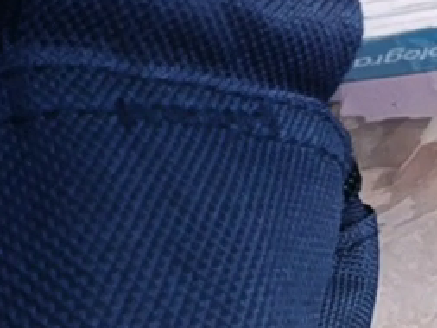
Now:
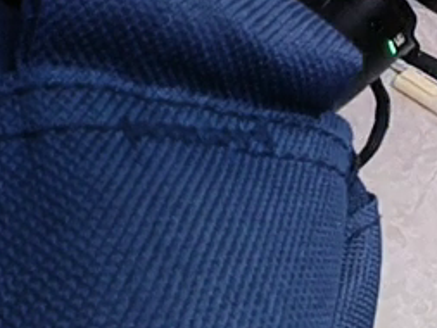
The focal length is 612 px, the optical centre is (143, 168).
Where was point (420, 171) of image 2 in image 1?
out of view
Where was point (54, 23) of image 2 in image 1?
on the gripper
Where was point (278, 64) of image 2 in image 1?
on the gripper
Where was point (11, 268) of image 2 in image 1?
on the gripper
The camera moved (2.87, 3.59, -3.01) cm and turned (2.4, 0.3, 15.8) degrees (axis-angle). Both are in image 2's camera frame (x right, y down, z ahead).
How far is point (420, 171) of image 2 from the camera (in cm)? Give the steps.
Same point in image 1: out of view, so can't triangulate
Depth by eye ~ 46.8 cm
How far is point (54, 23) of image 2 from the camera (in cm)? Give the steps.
Same point in image 1: it moves with the camera, so can't triangulate
Depth by eye ~ 5.6 cm
